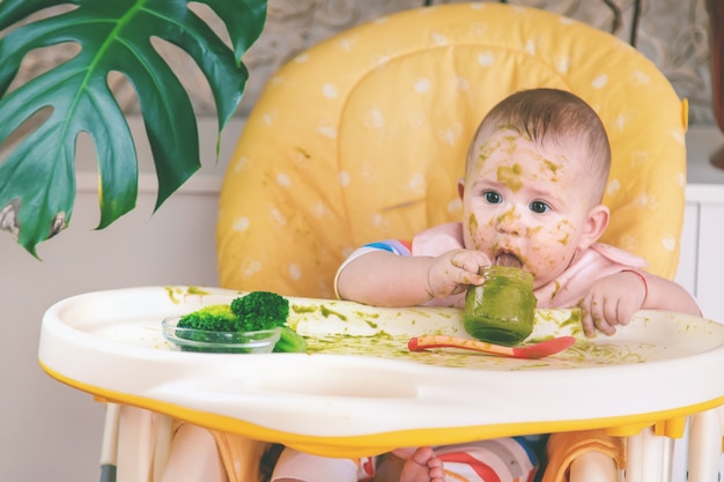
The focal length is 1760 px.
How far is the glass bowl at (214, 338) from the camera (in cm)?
128.3
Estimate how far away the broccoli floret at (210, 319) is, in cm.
130.4
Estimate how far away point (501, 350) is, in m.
1.338
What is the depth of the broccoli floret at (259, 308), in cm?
133.4
